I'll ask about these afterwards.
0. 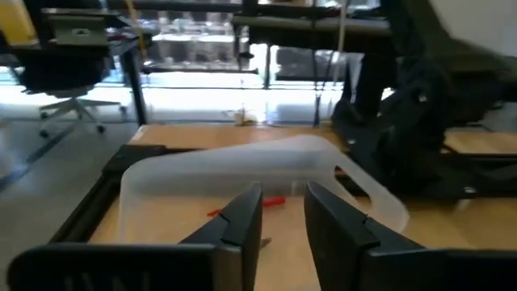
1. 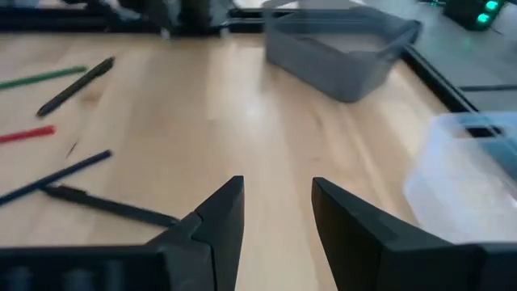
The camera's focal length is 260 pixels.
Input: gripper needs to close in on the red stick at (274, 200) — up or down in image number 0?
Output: down
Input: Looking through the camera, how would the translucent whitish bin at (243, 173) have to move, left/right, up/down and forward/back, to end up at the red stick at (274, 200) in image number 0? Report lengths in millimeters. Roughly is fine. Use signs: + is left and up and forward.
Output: (-33, -32, 16)
